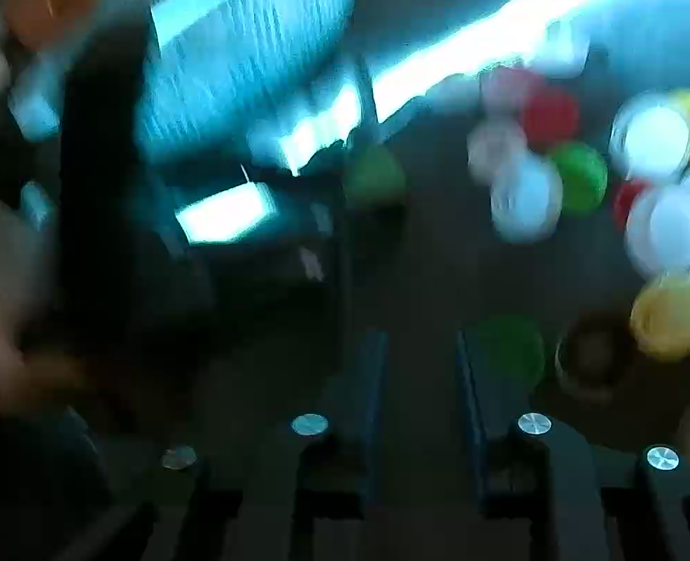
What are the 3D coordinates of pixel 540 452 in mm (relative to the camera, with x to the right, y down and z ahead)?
(36, 34, 71)

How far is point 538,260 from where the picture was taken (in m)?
0.173

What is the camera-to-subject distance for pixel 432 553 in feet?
0.469

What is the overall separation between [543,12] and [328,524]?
0.335 m

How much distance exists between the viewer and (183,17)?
177mm

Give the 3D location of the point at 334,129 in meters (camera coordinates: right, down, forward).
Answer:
(-0.008, -0.091, 0.251)

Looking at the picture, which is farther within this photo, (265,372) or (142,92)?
(265,372)

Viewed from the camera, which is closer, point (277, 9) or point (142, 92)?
point (142, 92)

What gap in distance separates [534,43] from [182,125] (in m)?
0.231

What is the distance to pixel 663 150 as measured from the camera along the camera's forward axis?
5.93 inches

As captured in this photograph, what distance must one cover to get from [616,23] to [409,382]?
0.266m

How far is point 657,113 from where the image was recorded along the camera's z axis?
0.516 feet

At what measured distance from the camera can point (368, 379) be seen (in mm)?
101

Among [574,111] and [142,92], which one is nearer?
[142,92]

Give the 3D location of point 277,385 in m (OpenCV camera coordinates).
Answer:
(-0.033, 0.050, 0.199)

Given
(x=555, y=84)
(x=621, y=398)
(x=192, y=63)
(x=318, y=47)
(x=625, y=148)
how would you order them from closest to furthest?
(x=621, y=398)
(x=625, y=148)
(x=555, y=84)
(x=192, y=63)
(x=318, y=47)

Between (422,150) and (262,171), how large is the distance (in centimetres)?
8.6

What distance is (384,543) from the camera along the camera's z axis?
0.152 meters

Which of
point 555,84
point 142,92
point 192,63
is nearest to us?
point 142,92

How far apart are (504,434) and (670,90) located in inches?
8.85

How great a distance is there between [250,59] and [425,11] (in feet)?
0.485

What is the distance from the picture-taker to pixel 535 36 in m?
0.225

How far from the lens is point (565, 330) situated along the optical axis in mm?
157
